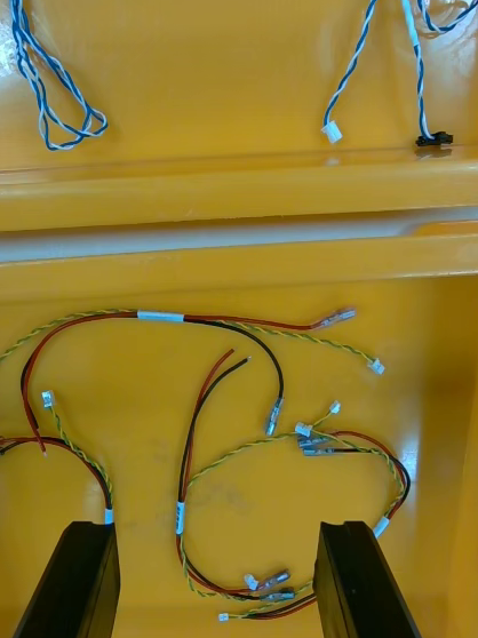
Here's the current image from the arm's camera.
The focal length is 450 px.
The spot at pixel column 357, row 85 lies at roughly 19 cm from the camera.
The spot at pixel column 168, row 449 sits 25 cm from the camera.
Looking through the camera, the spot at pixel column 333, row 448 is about 25 cm away.
